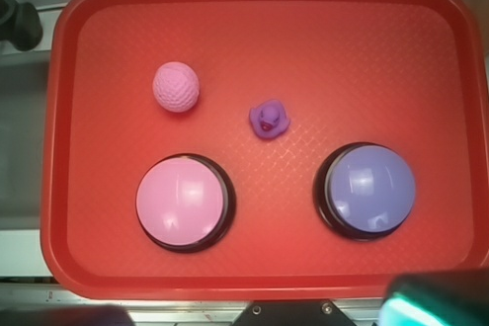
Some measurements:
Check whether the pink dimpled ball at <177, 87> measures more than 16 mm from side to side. Yes
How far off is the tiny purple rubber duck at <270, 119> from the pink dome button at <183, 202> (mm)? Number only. 98
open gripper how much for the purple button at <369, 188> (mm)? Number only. 73
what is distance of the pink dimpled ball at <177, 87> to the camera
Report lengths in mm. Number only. 267
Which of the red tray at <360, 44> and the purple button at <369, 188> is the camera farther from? red tray
